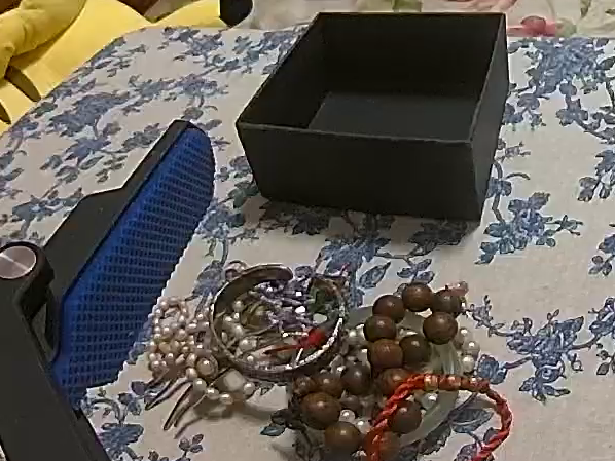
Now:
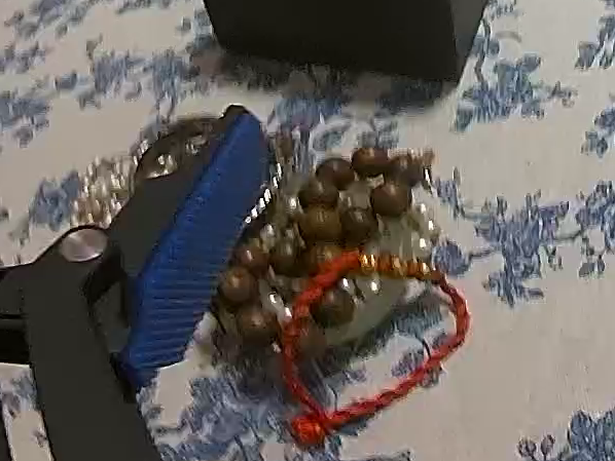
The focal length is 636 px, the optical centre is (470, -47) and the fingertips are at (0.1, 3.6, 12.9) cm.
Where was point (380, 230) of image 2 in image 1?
[432, 353]
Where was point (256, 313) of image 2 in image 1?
[343, 428]
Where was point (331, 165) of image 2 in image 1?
[386, 303]
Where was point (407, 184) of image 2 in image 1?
[452, 314]
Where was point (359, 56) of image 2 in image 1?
[392, 204]
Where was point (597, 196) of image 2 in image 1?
[606, 310]
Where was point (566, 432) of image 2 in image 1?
out of view
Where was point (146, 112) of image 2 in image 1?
[201, 257]
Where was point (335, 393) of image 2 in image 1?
out of view
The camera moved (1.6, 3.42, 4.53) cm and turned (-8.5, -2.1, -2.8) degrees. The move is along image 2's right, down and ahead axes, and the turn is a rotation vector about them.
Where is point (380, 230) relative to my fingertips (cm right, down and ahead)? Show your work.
Match in image 1: (432, 353)
Lens distortion: noticeable, but triangulation still works here
Corrected for the turn = (432, 353) rotated by (8.5, 2.1, 2.8) degrees = (442, 230)
Parallax in x = 442 − 380 = 62 px
Pixels from centre = 442 − 470 = -28 px
Depth = (focal length × move right − pixels from centre × move ahead) ÷ parallax = (636 × 1.6 − (-28) × 4.53) ÷ 62 = (1017.6 − (-126.84)) ÷ 62 = 1144.44 ÷ 62 = 18.5 cm
Right of the camera ≈ -2.8 cm
Down from the camera ≈ 8.7 cm
Offset = (right, down, depth) − fingertips = (-2.8, 8.7, 18.5) − (0.1, 3.6, 12.9) = (-2.9, 5.1, 5.6) cm
Would the fingertips close on that exact spot? no
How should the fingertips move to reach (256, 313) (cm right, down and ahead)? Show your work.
Match in image 1: (343, 428)
Lens distortion: noticeable, but triangulation still works here
Corrected for the turn = (343, 428) rotated by (8.5, 2.1, 2.8) degrees = (359, 287)
Parallax in x = 359 − 256 = 103 px
Pixels from centre = 359 − 470 = -111 px
Depth = (focal length × move right − pixels from centre × move ahead) ÷ parallax = (636 × 1.6 − (-111) × 4.53) ÷ 103 = (1017.6 − (-502.83)) ÷ 103 = 1520.43 ÷ 103 = 14.8 cm
Right of the camera ≈ -5.9 cm
Down from the camera ≈ 10.0 cm
Offset = (right, down, depth) − fingertips = (-5.9, 10.0, 14.8) − (0.1, 3.6, 12.9) = (-6.0, 6.4, 1.9) cm
Would the fingertips close on that exact spot? no
